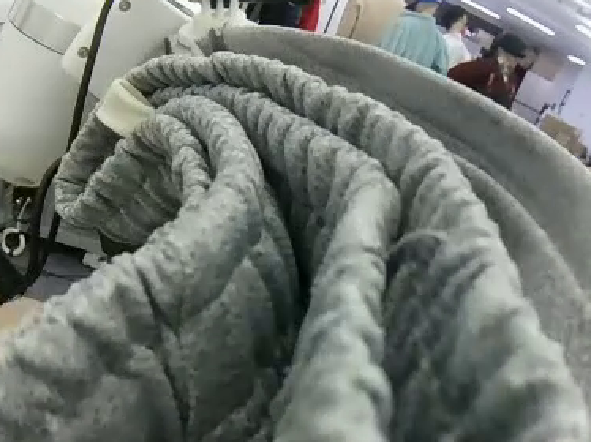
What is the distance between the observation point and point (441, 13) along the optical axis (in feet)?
12.413

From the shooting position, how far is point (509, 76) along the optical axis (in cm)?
364.5

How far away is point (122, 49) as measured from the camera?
273 mm

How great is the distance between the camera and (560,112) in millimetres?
5635

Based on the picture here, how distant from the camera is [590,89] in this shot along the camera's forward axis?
17.986ft

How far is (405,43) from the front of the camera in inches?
140.49

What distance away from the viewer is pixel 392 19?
3.737 m

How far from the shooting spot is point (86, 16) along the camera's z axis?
274 mm

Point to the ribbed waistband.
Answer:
(312,379)
